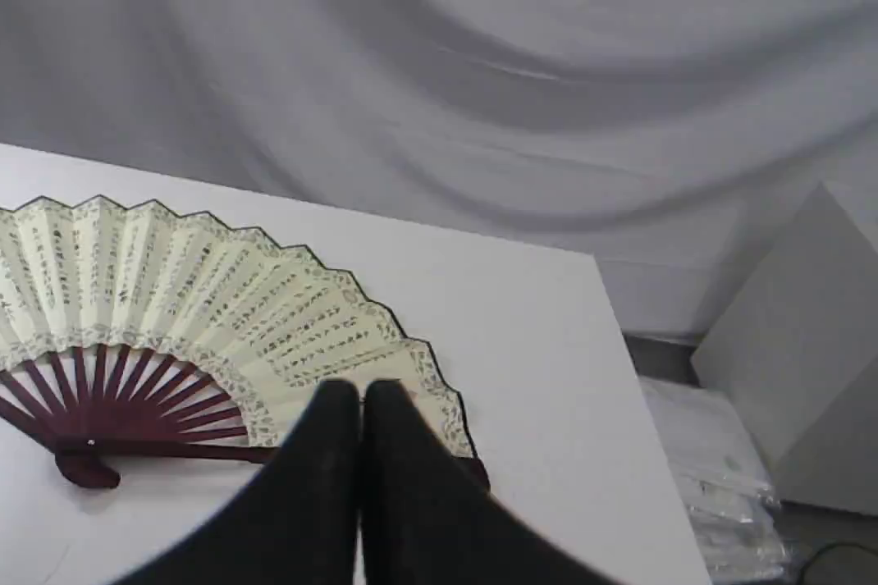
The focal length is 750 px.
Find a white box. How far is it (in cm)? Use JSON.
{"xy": [796, 352], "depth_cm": 153.1}
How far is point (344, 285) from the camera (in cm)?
73.9
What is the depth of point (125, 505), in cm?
53.1
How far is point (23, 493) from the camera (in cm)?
52.3
